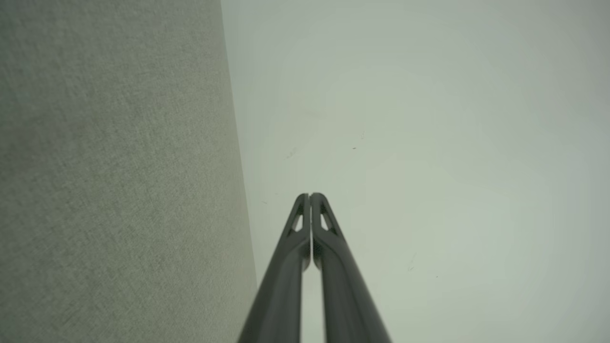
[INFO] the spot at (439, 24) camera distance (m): 0.47
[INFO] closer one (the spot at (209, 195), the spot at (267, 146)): spot at (209, 195)
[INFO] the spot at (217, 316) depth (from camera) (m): 0.29
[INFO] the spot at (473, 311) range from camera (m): 0.86
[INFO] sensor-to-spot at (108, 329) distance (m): 0.14
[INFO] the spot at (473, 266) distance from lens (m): 0.78
